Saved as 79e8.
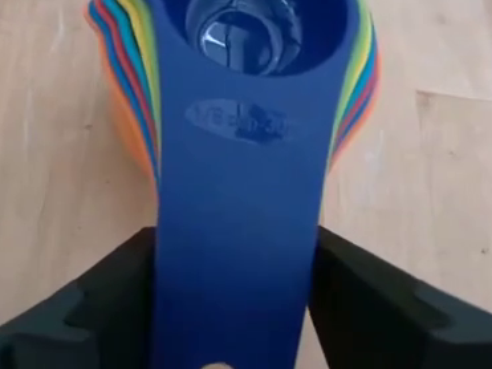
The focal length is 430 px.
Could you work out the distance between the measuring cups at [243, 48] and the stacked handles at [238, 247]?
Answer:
5.1 centimetres
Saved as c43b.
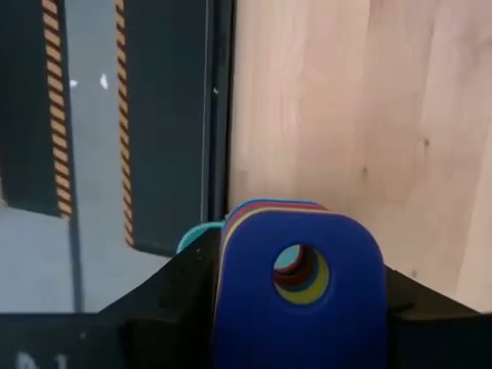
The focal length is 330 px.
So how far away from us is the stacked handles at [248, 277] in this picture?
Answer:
6.4 centimetres
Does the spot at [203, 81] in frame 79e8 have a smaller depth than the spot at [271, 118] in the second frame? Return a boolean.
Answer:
true
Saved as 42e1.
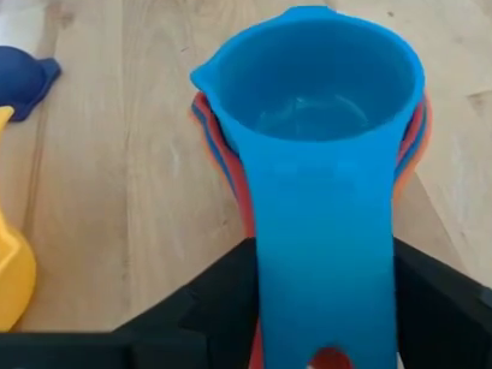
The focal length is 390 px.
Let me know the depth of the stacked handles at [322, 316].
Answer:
8.4 centimetres
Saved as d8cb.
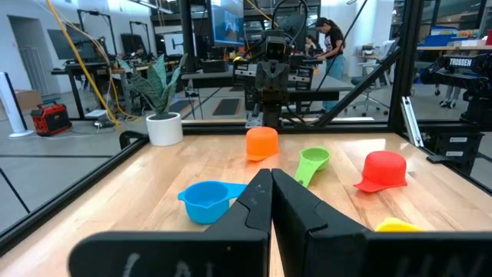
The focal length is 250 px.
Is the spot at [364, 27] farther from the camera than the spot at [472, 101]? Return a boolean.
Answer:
true
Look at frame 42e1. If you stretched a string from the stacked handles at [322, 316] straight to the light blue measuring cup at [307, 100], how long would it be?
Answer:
8.2 centimetres
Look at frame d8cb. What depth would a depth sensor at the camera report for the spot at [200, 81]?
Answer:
119.5 centimetres
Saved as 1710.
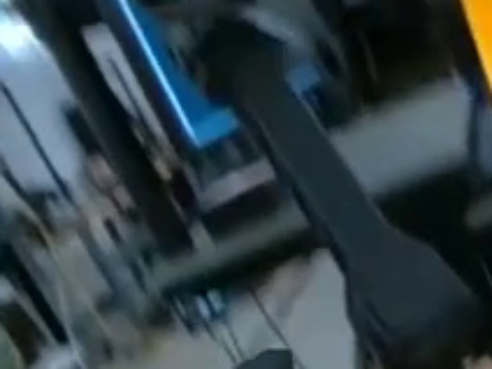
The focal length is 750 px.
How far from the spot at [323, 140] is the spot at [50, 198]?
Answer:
465.4 centimetres
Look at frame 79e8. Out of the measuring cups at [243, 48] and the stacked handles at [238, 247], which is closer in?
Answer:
the stacked handles
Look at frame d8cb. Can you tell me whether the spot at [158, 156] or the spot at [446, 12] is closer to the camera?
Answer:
the spot at [158, 156]
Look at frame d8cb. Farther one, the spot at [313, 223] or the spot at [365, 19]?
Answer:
the spot at [365, 19]
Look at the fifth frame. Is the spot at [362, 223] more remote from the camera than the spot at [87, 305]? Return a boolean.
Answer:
false
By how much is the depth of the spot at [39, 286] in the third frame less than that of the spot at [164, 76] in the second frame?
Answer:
16.0 centimetres
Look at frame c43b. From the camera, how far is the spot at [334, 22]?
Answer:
27.4 centimetres
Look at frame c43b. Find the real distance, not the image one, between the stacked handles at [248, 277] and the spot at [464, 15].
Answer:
27.6 centimetres
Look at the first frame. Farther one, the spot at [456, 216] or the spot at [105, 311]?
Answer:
the spot at [456, 216]
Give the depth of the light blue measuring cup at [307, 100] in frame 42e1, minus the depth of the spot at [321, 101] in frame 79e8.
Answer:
4.9 centimetres
